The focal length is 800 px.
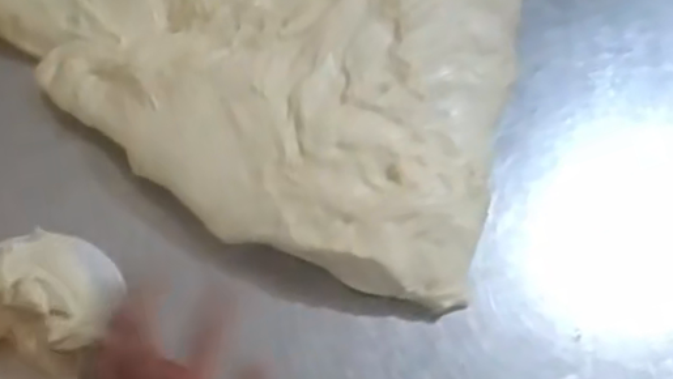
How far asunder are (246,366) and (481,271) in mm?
271

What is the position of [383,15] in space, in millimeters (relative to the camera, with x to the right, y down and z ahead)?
(42, -163, 757)

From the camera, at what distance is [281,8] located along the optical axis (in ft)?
2.454

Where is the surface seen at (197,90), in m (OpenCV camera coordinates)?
(-0.123, -0.087, 0.698)

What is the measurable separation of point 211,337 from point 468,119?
1.109 ft

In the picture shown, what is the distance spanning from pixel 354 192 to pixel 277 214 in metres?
0.067

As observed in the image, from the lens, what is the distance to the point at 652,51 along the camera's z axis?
881 millimetres

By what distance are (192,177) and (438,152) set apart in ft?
0.700

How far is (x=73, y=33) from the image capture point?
0.756 metres

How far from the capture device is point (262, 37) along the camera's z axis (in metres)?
0.730

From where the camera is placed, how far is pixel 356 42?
739 mm

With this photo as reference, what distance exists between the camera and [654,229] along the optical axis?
766 millimetres

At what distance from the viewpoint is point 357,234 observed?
66.5cm

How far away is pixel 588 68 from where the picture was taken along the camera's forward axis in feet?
2.798

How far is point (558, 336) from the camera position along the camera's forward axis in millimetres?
699

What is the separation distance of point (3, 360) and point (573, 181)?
1.739ft

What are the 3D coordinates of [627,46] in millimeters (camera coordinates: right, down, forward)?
(302, -151, 875)

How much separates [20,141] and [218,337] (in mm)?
339
